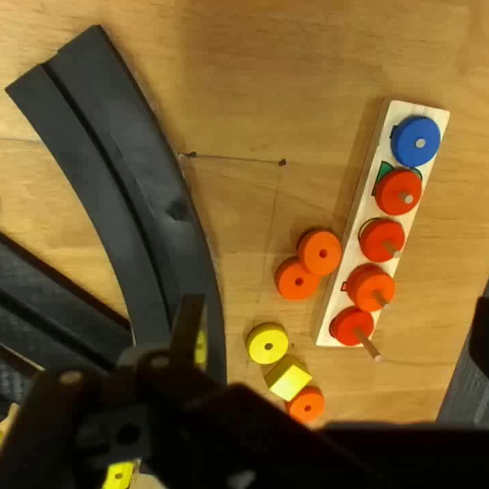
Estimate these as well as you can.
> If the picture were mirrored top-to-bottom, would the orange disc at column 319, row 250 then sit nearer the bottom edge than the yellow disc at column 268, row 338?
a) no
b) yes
b)
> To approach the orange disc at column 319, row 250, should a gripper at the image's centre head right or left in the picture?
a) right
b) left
a)
